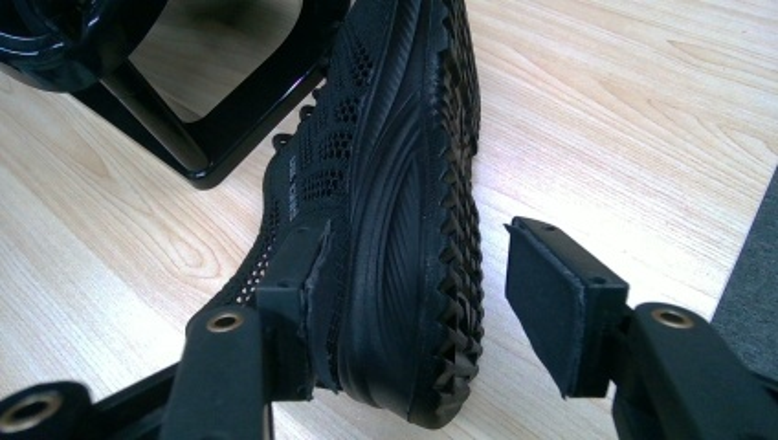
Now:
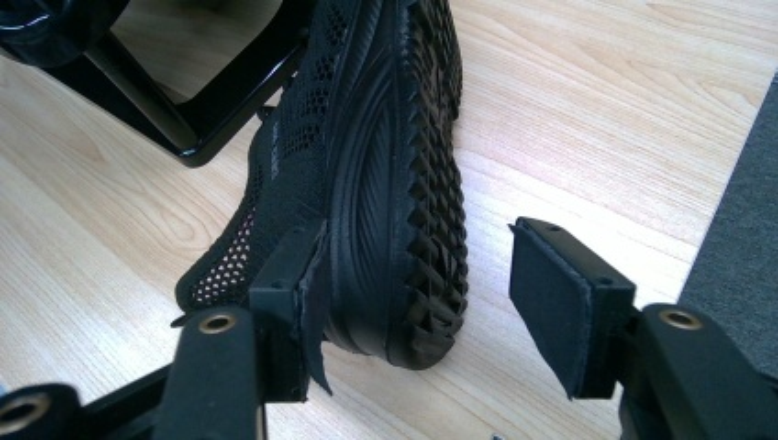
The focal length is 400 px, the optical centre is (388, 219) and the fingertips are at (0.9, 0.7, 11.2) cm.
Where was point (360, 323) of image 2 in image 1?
[383, 386]
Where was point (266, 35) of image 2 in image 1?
[281, 52]
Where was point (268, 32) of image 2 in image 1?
[283, 49]
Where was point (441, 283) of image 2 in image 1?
[463, 341]
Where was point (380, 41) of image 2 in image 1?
[409, 86]
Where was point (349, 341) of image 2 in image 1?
[368, 399]
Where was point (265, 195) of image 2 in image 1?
[282, 235]
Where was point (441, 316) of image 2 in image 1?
[462, 373]
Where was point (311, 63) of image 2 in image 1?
[334, 101]
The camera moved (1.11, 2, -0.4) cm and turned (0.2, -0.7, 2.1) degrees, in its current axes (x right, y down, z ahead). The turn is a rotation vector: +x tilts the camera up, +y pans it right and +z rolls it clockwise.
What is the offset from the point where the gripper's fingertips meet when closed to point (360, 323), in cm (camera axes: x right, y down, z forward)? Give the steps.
Match in image 1: (383, 386)
Lens distortion: small
With the camera's turn undone = (383, 386) rotated by (-0.2, 0.7, -2.1) degrees = (394, 388)
Shift in y = 388 - 323 = 65 px
Pixels from centre = 388 - 219 = 169 px
Depth = (focal length * move down - pixels from centre * move ahead) / shift = (400 * 2 - 169 * (-0.4)) / 65 = (800 - (-67.6)) / 65 = 867.6 / 65 = 13.3 cm
Right of the camera = (x - centre x) * depth / focal length = (360 - 388) * 13.3 / 400 = -0.9 cm
Down from the camera = (y - centre y) * depth / focal length = (323 - 219) * 13.3 / 400 = 3.5 cm
Offset = (right, down, depth) - fingertips = (-0.9, 3.5, 13.3) - (0.9, 0.7, 11.2) = (-1.8, 2.8, 2.1) cm
Is that point where the fingertips would close? no
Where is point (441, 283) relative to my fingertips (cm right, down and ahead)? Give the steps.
Match in image 1: (463, 341)
Lens distortion: small
With the camera's turn undone = (463, 341) rotated by (-0.2, 0.7, -2.1) degrees = (473, 340)
Shift in y = 340 - 283 = 57 px
Pixels from centre = 340 - 219 = 121 px
Depth = (focal length * move down - pixels from centre * move ahead) / shift = (400 * 2 - 121 * (-0.4)) / 57 = (800 - (-48.4)) / 57 = 848.4 / 57 = 14.9 cm
Right of the camera = (x - centre x) * depth / focal length = (441 - 388) * 14.9 / 400 = 2.0 cm
Down from the camera = (y - centre y) * depth / focal length = (283 - 219) * 14.9 / 400 = 2.4 cm
Offset = (right, down, depth) - fingertips = (2.0, 2.4, 14.9) - (0.9, 0.7, 11.2) = (1.1, 1.7, 3.7) cm
Is that point where the fingertips would close? no
